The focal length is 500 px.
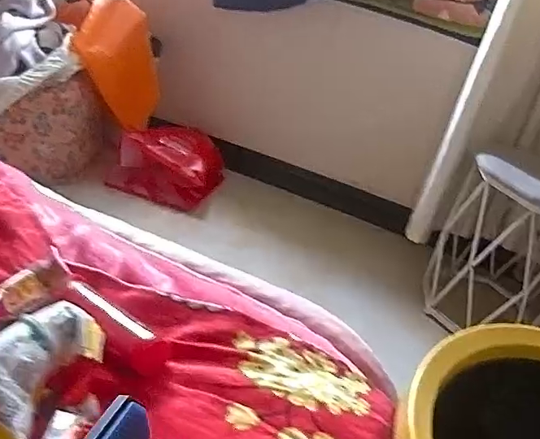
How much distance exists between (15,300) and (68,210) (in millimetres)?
151

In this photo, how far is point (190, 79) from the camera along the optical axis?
5.399ft

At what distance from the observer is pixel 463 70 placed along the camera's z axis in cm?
128.9

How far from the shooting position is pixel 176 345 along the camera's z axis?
1.042ft

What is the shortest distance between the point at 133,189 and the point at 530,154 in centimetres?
113.6

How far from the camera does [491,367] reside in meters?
0.356

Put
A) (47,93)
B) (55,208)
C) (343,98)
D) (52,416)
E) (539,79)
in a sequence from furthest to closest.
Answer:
(343,98)
(47,93)
(539,79)
(55,208)
(52,416)

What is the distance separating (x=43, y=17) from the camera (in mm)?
1340

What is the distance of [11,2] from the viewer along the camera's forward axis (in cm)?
125.3

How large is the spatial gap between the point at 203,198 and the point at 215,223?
0.137 meters

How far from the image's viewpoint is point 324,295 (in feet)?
4.079

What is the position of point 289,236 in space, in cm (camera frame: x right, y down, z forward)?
(5.5, 5.0, 145.0)

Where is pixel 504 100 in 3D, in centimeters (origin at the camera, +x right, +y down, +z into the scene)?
(57.6, -31.2, 113.7)

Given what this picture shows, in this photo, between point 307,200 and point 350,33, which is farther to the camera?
point 307,200

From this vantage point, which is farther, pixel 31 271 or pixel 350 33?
pixel 350 33

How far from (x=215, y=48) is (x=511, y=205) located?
1034 mm

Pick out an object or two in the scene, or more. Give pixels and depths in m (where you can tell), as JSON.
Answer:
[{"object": "orange bag", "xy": [116, 54], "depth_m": 1.378}, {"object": "white wire stool", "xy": [519, 254]}, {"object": "floral basket", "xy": [39, 123], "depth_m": 1.301}, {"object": "red bag", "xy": [169, 168], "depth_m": 1.466}, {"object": "small orange wrapper", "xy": [27, 290], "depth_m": 0.307}, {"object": "red tube", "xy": [137, 347], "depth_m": 0.285}]

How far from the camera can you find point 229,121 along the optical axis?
1659 mm
